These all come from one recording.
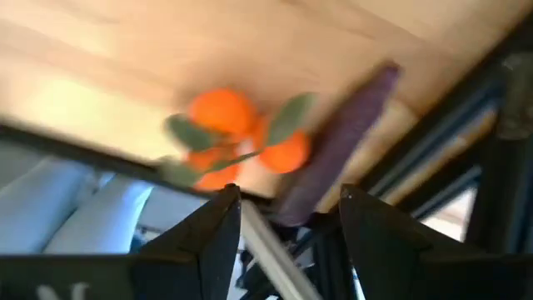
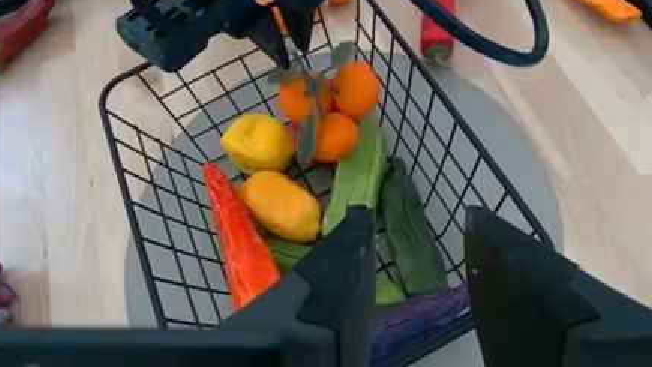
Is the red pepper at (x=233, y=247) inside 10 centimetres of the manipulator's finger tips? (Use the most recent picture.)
no
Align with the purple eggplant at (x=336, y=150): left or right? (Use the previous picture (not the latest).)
right
